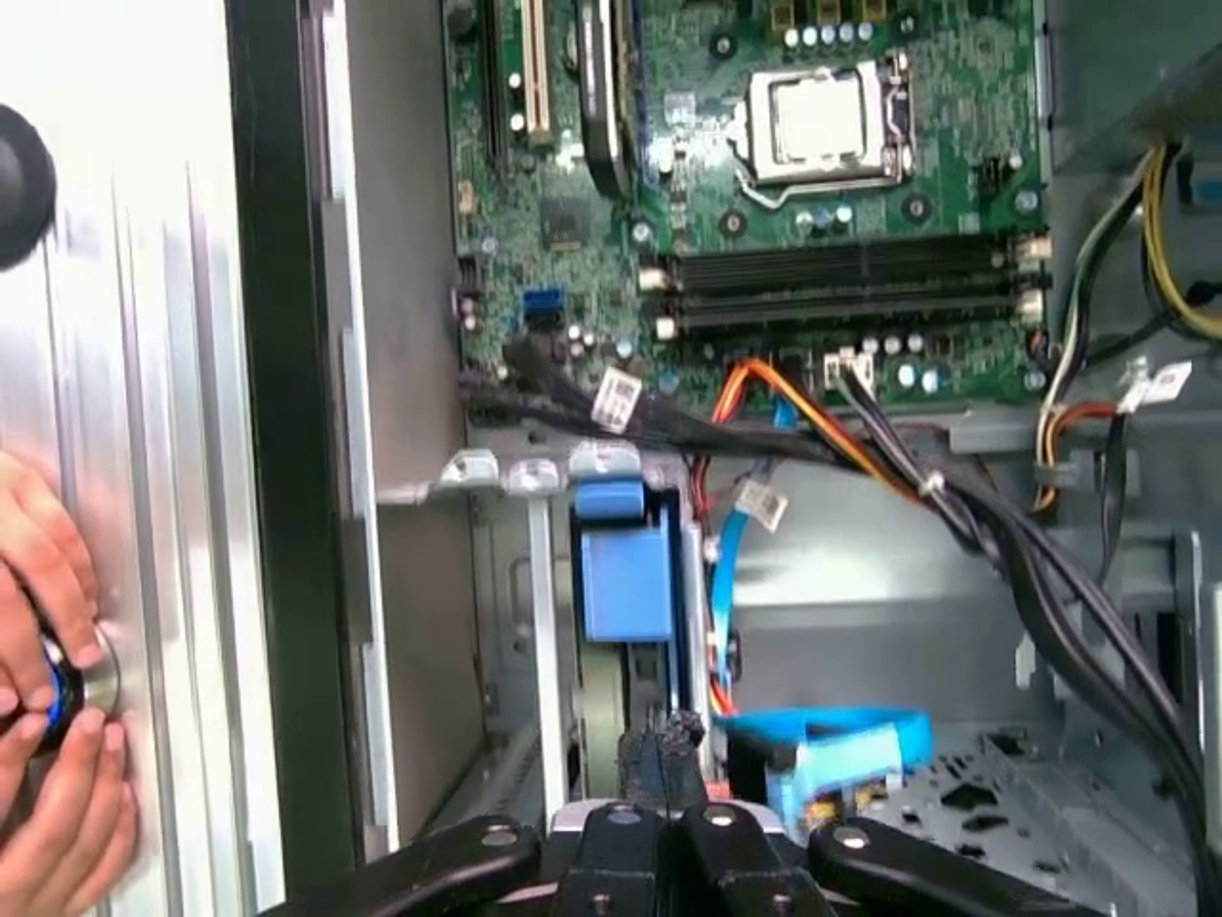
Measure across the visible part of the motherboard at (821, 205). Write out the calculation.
Real span ≈ 24.3 cm
Edge pixels: (455, 205), (1043, 205)
Span in the image = 1043 − 455 = 588 px
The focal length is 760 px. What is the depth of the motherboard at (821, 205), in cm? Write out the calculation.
Distance = focal length × real span / span in the image = 760 × 24.3 / 588 = 31.4 cm
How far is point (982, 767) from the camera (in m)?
0.305
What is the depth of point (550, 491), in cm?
18.7
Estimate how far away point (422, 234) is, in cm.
29.4
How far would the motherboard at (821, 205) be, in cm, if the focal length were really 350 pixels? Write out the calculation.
Distance = focal length × real span / span in the image = 350 × 24.3 / 588 = 14.5 cm
